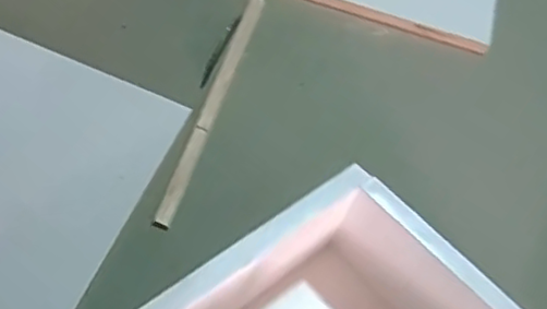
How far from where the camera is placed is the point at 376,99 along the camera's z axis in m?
0.96

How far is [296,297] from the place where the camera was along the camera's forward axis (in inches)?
28.40

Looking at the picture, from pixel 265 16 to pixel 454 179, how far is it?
1.043ft

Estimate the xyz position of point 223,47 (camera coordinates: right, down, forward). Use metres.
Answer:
(-0.065, -0.140, 0.914)

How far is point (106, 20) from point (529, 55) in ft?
1.86

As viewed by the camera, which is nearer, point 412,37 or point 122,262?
point 122,262

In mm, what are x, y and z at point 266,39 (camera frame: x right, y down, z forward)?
(-10, -157, 960)

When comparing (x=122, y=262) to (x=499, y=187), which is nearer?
(x=122, y=262)

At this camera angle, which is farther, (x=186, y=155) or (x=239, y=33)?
(x=239, y=33)

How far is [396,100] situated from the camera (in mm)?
961

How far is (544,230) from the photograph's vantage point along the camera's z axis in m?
0.87

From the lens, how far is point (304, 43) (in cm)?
97.5

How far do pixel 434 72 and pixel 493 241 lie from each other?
0.766 ft

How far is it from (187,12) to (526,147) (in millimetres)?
460

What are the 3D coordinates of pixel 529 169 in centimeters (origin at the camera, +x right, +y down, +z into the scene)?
(29.4, 1.3, 91.2)

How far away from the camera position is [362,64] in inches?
38.41

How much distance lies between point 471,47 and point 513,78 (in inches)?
3.00

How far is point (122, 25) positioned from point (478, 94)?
1.565ft

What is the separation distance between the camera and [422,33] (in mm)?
1005

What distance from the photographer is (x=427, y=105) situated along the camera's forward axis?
0.96 metres

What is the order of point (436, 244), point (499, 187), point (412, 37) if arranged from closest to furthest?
point (436, 244)
point (499, 187)
point (412, 37)

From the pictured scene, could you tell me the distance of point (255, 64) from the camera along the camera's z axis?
3.086ft

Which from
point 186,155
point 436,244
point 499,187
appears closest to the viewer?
point 436,244
